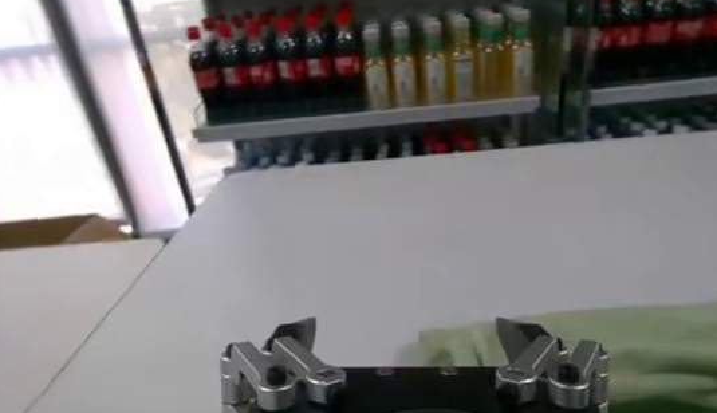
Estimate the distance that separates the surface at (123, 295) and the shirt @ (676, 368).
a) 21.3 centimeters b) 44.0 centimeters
b
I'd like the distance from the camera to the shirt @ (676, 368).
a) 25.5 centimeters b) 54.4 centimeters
a
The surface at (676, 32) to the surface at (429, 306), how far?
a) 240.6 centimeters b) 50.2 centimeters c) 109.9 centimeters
c
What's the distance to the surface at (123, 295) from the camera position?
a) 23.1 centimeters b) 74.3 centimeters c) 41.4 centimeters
c
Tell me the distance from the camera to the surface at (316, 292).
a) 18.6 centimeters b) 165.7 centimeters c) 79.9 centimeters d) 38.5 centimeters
d
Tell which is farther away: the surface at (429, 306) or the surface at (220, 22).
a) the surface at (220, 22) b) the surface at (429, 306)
a
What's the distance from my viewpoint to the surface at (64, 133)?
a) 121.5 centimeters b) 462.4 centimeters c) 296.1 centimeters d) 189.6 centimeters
d
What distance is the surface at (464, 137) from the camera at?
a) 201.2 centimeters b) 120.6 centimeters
b
